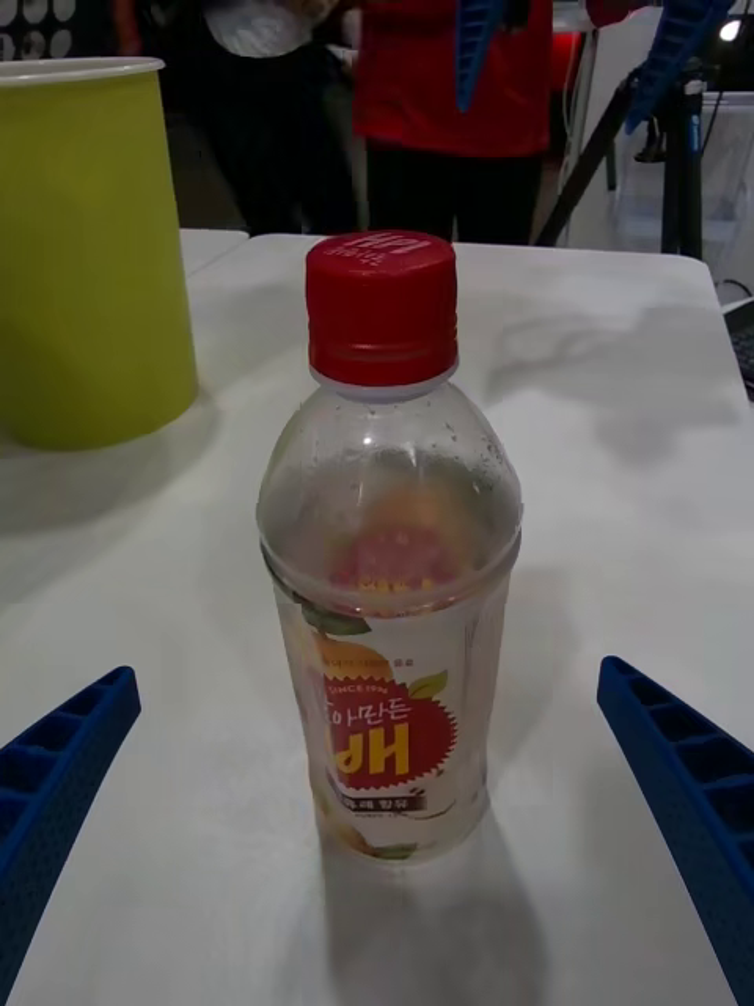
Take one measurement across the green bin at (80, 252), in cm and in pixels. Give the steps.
True size ≈ 26.4 cm
Edges: (98, 58), (98, 447)
Size in the image = 447 - 58 = 389 px
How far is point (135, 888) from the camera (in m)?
0.221
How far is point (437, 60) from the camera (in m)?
1.108
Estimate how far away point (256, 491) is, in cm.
40.5
